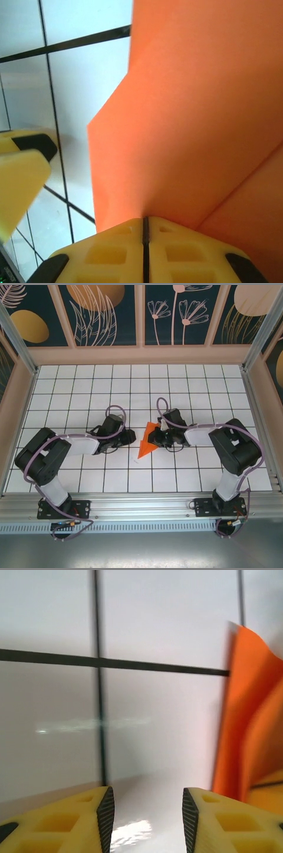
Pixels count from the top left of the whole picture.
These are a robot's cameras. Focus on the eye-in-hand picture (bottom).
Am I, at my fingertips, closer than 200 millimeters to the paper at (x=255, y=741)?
yes
